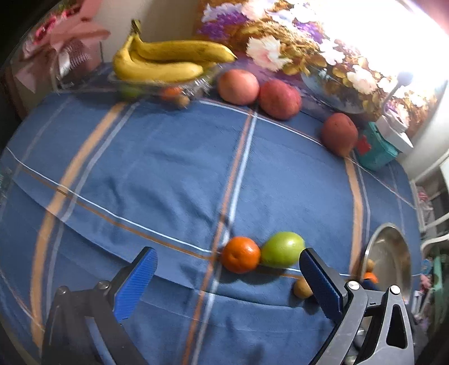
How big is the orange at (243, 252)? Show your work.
Actual span ≈ 3.6 cm
Edge pixels: (230, 271), (252, 240)
Span in pixels = √((252 − 230)² + (271 − 240)²) = 38 px
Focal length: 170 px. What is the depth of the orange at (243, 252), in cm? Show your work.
Depth = focal length × actual span ÷ span in pixels = 170 × 3.6 ÷ 38 = 16.1 cm
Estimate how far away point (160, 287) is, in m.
0.145
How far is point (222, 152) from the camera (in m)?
0.222
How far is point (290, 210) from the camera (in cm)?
20.6
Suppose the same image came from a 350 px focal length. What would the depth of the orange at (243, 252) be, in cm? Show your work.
Depth = focal length × actual span ÷ span in pixels = 350 × 3.6 ÷ 38 = 33.2 cm
